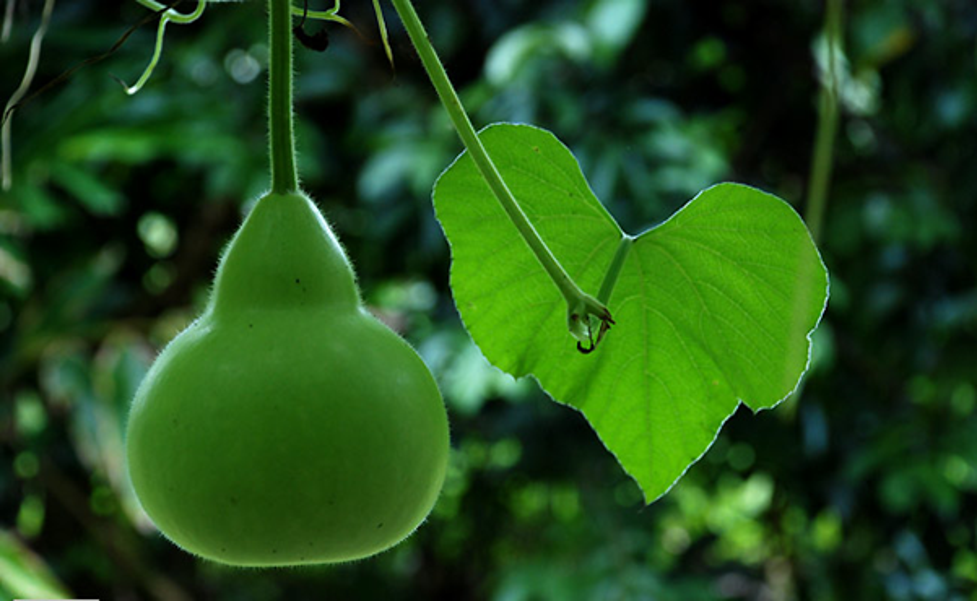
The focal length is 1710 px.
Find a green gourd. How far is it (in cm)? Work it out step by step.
Position in the image: (286, 411)
Endpoints: (283, 194), (286, 564)
Span in the image = sqrt((286 - 283)^2 + (564 - 194)^2) = 370 px
Physical span: about 12.7 cm
Depth = focal length * physical span / span in the image = 1710 * 12.7 / 370 = 58.7 cm
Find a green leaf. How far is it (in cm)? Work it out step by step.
Position in the image: (662, 301)
Endpoints: (434, 203), (798, 376)
Span in the image = sqrt((798 - 434)^2 + (376 - 203)^2) = 403 px
Physical span: about 16.6 cm
Depth = focal length * physical span / span in the image = 1710 * 16.6 / 403 = 70.4 cm
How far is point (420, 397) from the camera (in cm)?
59.8
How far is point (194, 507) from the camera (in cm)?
57.8
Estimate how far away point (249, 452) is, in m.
0.569
